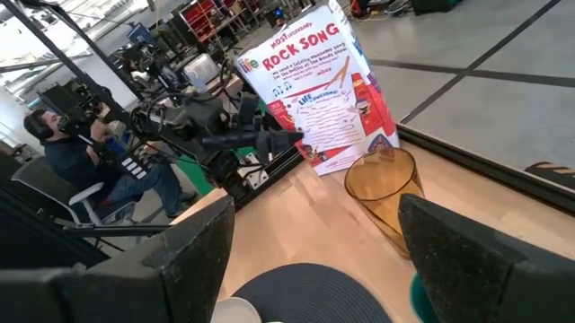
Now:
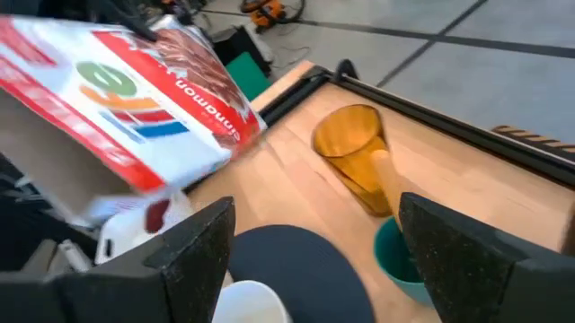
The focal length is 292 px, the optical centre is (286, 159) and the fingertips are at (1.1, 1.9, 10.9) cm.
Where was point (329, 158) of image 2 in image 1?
[362, 200]
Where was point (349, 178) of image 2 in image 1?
[382, 220]
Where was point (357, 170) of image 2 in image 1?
[389, 213]
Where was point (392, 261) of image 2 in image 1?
[427, 309]
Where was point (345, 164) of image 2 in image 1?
[377, 206]
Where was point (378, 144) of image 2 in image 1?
[412, 188]
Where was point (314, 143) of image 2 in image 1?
[347, 185]
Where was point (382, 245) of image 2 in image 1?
[417, 292]
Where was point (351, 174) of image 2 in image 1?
[384, 216]
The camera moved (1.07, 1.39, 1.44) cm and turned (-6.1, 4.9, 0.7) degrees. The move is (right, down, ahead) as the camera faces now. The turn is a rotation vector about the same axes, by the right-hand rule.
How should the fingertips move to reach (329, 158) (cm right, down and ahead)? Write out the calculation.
Same point in image 1: (362, 200)
Lens distortion: small, but the point shifts too little to triangulate reliably
Depth by eye: about 34.5 cm
Right of the camera = (x - centre x) * depth / focal length = (329 - 286) * 34.5 / 292 = 5.1 cm
Down from the camera = (y - centre y) * depth / focal length = (158 - 159) * 34.5 / 292 = -0.1 cm
Offset = (right, down, depth) - fingertips = (5.1, -0.1, 34.5) - (1.1, 1.9, 10.9) = (4.0, -2.0, 23.6) cm
Would the fingertips close on that exact spot? no
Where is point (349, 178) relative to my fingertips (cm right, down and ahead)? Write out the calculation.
Same point in image 1: (382, 220)
Lens distortion: small
With the camera's turn undone = (382, 220) rotated by (6.1, -4.9, -0.7) degrees = (354, 186)
Parallax in y = 186 - 178 = 8 px, too small to triangulate
Depth by eye: about 36.8 cm
Right of the camera = (x - centre x) * depth / focal length = (349 - 286) * 36.8 / 292 = 7.9 cm
Down from the camera = (y - centre y) * depth / focal length = (178 - 159) * 36.8 / 292 = 2.4 cm
Offset = (right, down, depth) - fingertips = (7.9, 2.4, 36.8) - (1.1, 1.9, 10.9) = (6.8, 0.5, 25.9) cm
Would the fingertips close on that exact spot? no
